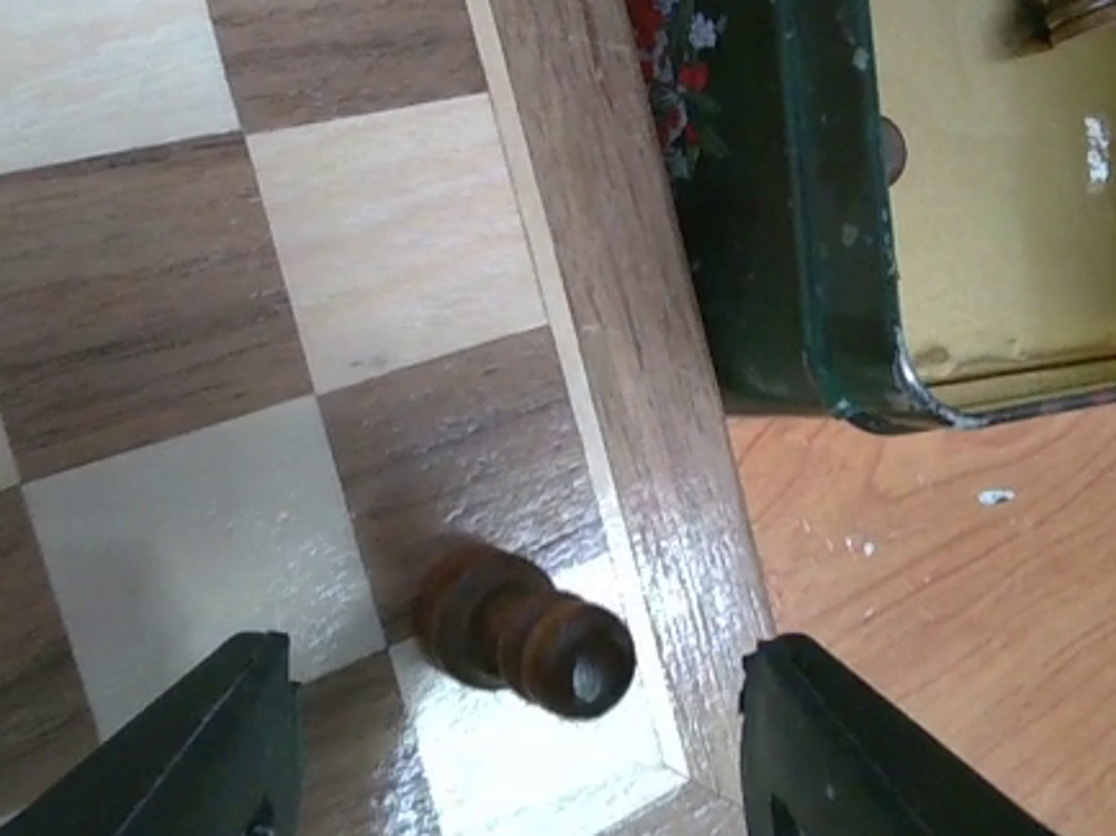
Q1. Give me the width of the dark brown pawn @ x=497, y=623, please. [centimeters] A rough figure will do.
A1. 1

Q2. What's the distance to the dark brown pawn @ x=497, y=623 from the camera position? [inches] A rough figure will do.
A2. 4

